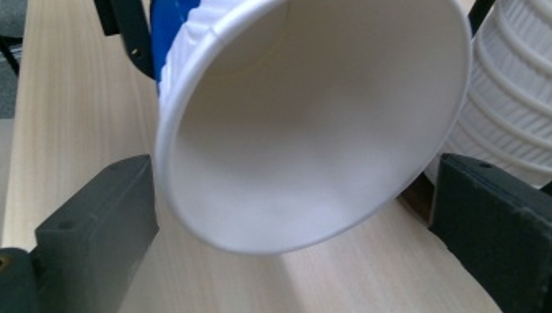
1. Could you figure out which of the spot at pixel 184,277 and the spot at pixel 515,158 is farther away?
The spot at pixel 184,277 is more distant.
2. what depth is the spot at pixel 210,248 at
Looks like 19.1 cm.
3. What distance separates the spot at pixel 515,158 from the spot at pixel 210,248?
Roughly 15.1 cm.
